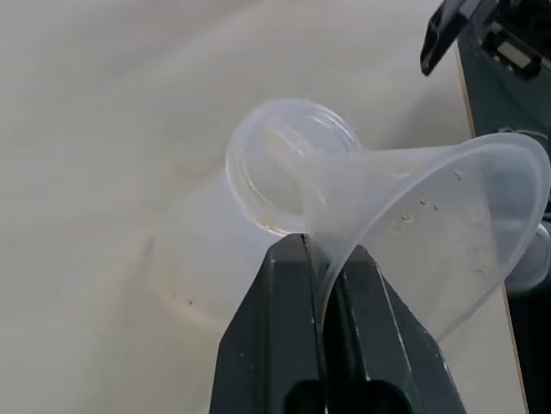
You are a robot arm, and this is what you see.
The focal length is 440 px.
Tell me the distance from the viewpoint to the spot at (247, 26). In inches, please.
It's 12.2 in away.
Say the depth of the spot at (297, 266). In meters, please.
The depth is 0.073 m.
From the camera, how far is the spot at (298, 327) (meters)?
0.063 m.
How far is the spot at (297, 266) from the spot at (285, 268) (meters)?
The distance is about 0.002 m.
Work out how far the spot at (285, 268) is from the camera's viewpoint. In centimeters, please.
I'd estimate 7.3 cm.
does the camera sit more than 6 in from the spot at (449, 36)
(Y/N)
Y
